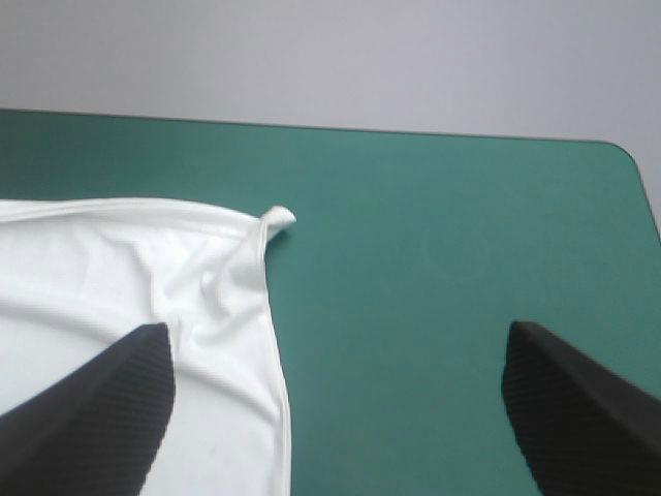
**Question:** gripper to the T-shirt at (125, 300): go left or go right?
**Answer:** left

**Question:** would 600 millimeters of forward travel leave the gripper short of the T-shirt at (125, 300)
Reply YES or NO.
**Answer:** NO

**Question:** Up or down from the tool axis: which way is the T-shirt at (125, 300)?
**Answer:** down

